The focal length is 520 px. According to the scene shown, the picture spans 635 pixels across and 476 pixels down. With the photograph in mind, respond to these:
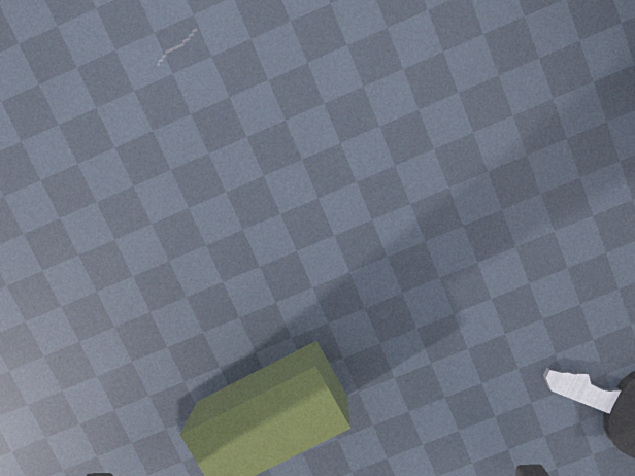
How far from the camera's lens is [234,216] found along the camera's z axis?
5.37 inches

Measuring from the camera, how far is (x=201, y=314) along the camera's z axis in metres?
0.141

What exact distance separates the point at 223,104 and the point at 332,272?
5.2 centimetres

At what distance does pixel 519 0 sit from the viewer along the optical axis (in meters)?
0.127

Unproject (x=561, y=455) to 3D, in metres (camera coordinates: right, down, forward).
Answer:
(0.069, 0.062, 0.146)

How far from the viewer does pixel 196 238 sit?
13.7cm

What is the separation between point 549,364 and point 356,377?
2.11 inches

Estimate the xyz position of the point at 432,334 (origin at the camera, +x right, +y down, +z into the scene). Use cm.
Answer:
(3.1, 2.6, 14.1)

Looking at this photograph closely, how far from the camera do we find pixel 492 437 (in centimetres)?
14.5

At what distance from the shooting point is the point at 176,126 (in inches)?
5.23

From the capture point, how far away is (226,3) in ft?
0.420

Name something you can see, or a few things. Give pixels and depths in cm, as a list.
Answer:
- key (615, 405): 14.1 cm
- block (267, 417): 12.6 cm

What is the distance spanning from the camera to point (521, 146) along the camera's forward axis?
0.133 meters

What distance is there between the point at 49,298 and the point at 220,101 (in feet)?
0.231

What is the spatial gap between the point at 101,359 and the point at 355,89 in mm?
100
